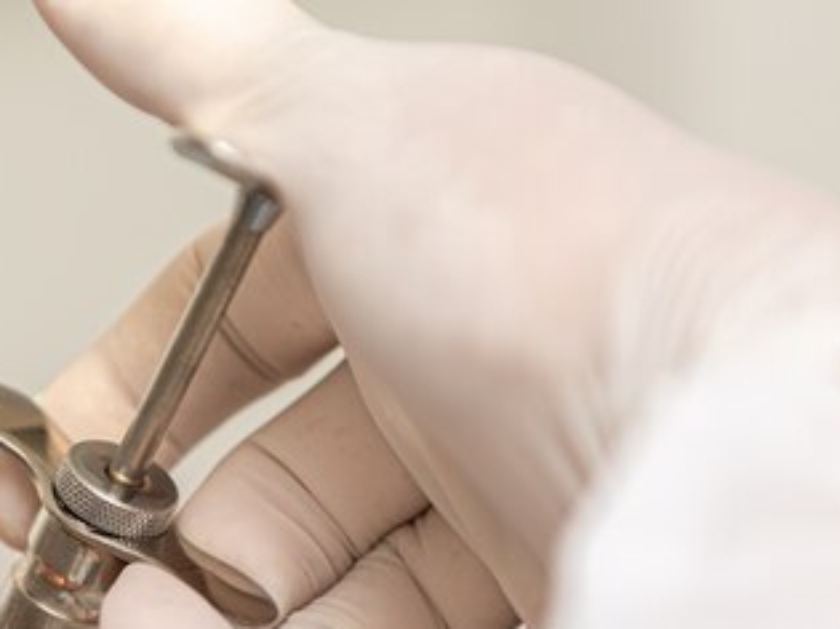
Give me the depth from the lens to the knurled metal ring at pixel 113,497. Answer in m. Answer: About 0.538 m.
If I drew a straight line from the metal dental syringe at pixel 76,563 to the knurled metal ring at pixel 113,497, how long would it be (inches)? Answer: About 0.8 in.
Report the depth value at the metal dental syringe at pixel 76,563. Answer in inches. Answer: About 21.7 in.
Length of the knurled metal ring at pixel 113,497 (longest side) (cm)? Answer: About 2.0 cm.
